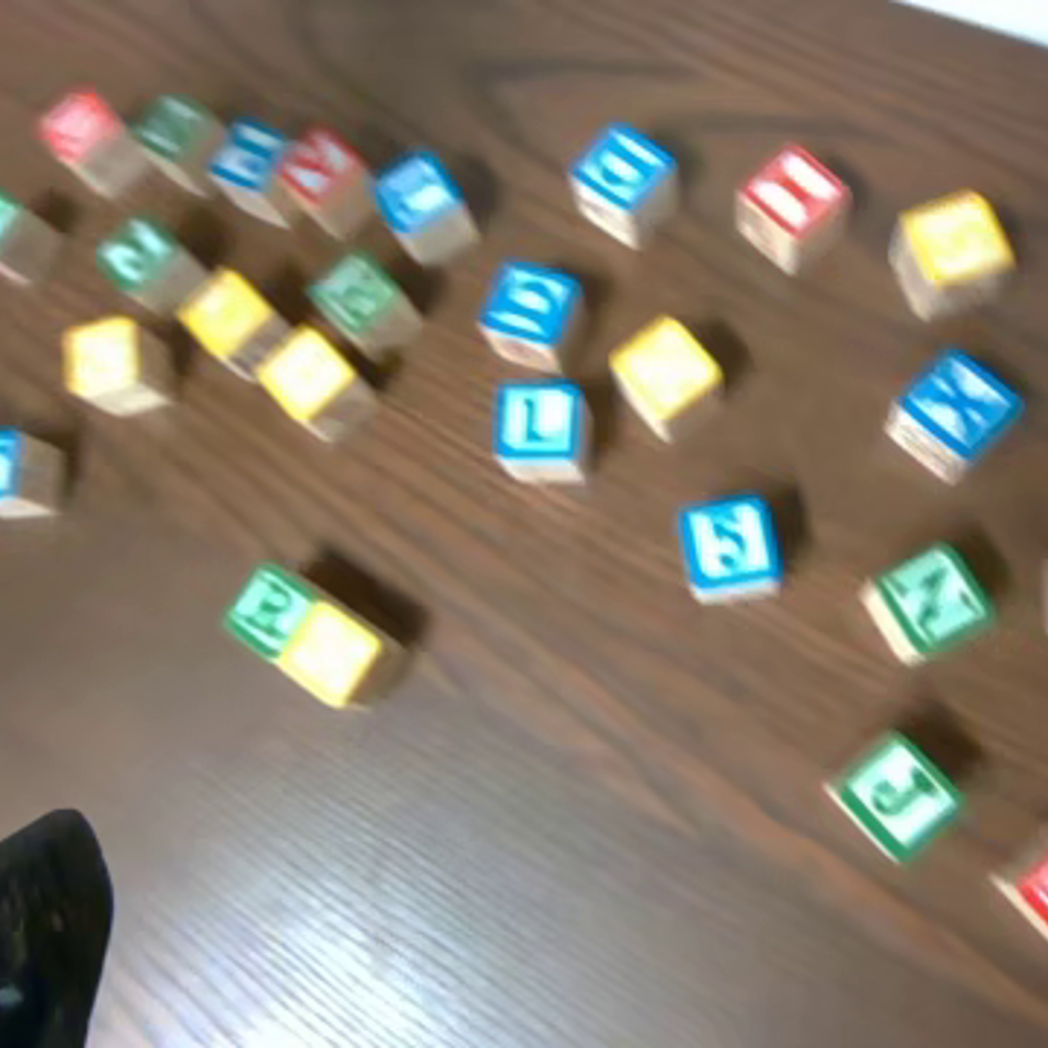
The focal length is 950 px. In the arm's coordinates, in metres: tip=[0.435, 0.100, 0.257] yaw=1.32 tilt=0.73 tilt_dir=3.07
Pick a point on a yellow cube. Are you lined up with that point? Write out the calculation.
Yellow cube: at (668, 376)
Where the gripper would land if it went straight down: (668, 816)
Error right in the image ≈ 0.006 m
Error up in the image ≈ 0.157 m
Image right, in the arm's axes = (cos(yaw), sin(yaw)) = (cos(1.32), sin(1.32)) = (0.248, 0.969)
Image up, in the arm's axes = (-sin(yaw), cos(yaw)) = (-0.969, 0.248)
Move = error right × image right + error up × image up = 0.006 × (0.248, 0.969) + 0.157 × (-0.969, 0.248) = (-0.151, 0.045) m
Goal = tip + move = (0.435, 0.100) + (-0.151, 0.045) = (0.284, 0.145) m
Length of the move = √((-0.151)² + 0.045²) = 0.158 m
Lined up (within 0.02 m)? 0.158 ≥ 0.02, so no
